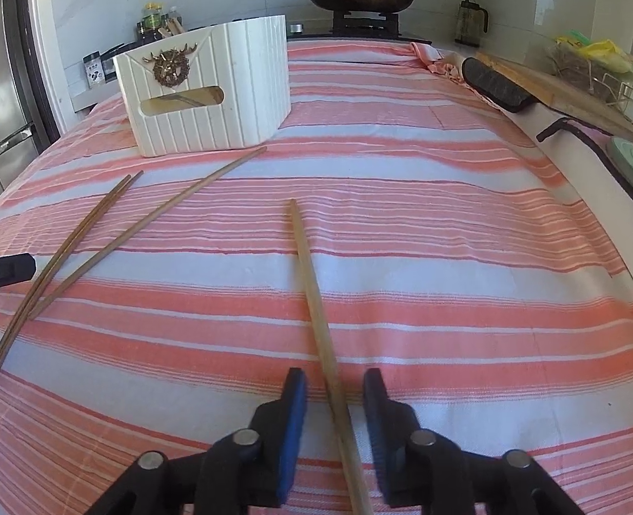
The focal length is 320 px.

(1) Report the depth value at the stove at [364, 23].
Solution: about 0.706 m
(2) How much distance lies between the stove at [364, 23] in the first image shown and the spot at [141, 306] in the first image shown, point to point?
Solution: about 0.911 m
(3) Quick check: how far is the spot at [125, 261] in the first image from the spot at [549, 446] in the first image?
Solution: about 0.258 m
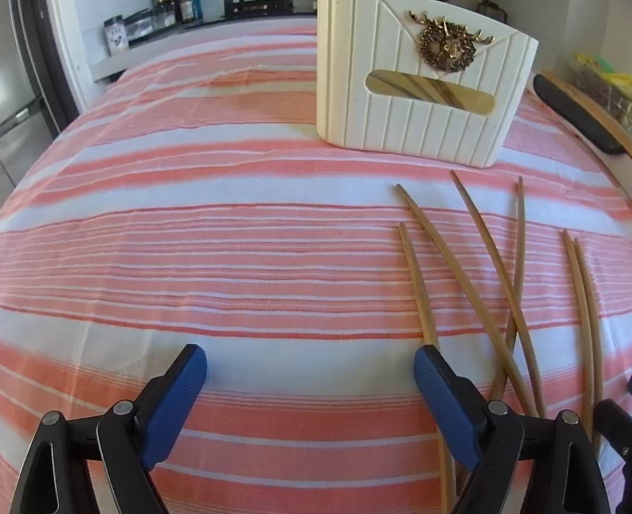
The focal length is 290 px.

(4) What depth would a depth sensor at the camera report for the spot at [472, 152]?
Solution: about 0.193 m
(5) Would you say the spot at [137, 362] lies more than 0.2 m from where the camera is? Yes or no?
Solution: no
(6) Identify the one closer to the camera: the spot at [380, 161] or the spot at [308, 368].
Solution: the spot at [308, 368]
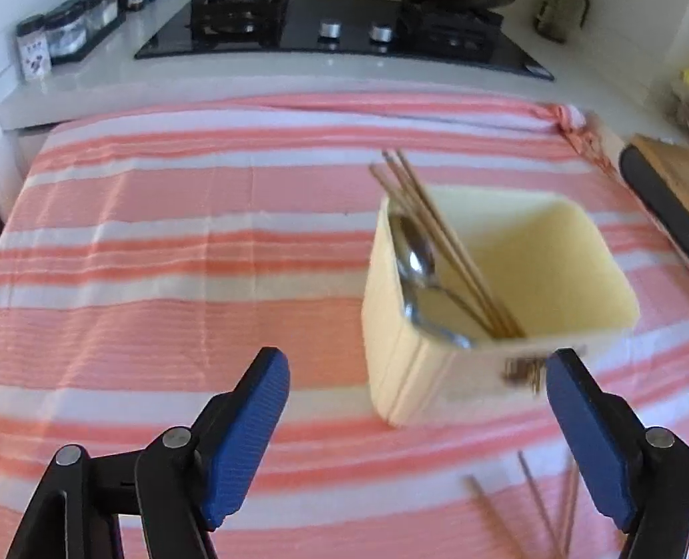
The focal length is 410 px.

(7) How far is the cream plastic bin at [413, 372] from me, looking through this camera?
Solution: about 0.225 m
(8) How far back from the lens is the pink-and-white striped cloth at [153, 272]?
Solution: about 0.357 m
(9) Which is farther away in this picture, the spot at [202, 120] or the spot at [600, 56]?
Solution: the spot at [600, 56]
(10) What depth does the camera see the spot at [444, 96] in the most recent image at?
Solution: about 0.541 m
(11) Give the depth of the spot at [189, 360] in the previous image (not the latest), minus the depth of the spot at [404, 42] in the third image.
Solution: -0.548 m
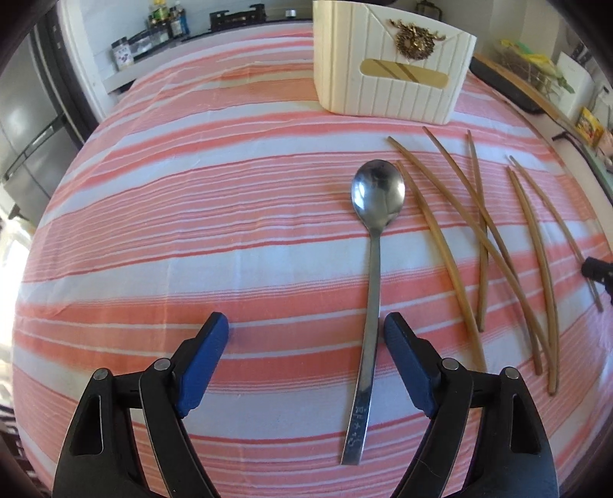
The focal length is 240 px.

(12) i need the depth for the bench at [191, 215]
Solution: about 0.152 m
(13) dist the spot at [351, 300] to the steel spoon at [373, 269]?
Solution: about 0.022 m
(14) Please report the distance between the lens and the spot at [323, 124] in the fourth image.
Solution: about 0.200 m
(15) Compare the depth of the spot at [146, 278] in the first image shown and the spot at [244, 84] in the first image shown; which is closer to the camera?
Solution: the spot at [146, 278] in the first image shown
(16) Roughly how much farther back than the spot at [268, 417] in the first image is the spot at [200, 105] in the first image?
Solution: about 0.173 m
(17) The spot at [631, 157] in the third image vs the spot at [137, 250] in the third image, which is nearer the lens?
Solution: the spot at [137, 250] in the third image
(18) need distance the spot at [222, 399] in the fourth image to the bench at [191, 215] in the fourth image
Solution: about 0.120 m
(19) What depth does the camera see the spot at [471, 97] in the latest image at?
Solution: about 0.270 m
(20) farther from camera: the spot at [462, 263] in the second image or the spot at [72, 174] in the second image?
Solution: the spot at [72, 174] in the second image
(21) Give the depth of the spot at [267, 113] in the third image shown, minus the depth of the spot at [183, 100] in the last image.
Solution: 0.255 m
